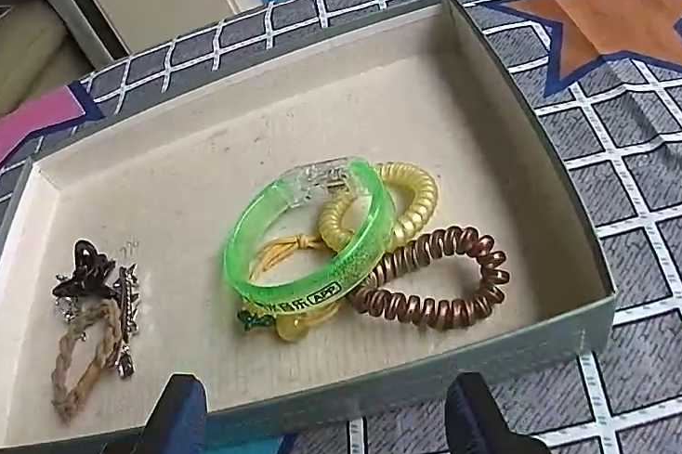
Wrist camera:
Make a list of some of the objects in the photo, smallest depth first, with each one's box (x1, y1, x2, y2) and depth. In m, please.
1. brown spiral hair tie: [348, 226, 510, 331]; 0.204 m
2. yellow spiral hair tie: [318, 162, 439, 253]; 0.235 m
3. braided tan bracelet: [51, 299, 122, 422]; 0.244 m
4. green plastic bracelet: [222, 158, 394, 316]; 0.250 m
5. black hair claw clip: [52, 240, 117, 301]; 0.275 m

